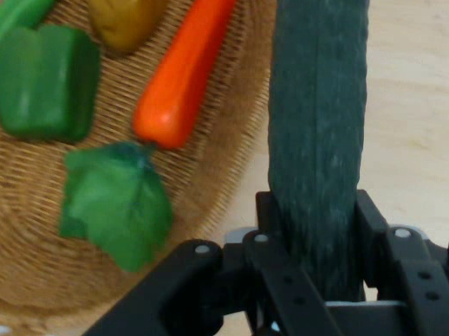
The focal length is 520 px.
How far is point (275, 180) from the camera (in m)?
0.18
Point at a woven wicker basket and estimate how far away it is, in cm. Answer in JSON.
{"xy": [33, 281], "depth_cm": 38.0}
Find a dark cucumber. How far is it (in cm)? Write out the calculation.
Location: (318, 70)
Edge pixels: (270, 124), (363, 127)
Apparent span = √((363 − 270)² + (127 − 124)²) = 93 px
True span ≈ 3.2 cm
Distance = focal length × true span ÷ apparent span = 520 × 3.2 ÷ 93 = 17.9 cm
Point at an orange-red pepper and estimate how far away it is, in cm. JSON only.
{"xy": [168, 106], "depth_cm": 35.2}
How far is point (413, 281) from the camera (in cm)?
11.6
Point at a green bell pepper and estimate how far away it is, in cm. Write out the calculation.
Location: (47, 67)
Edge pixels: (37, 138), (51, 26)
Apparent span = √((51 − 37)² + (138 − 26)²) = 113 px
True span ≈ 7.9 cm
Distance = focal length × true span ÷ apparent span = 520 × 7.9 ÷ 113 = 36.4 cm
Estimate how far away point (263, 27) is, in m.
0.39
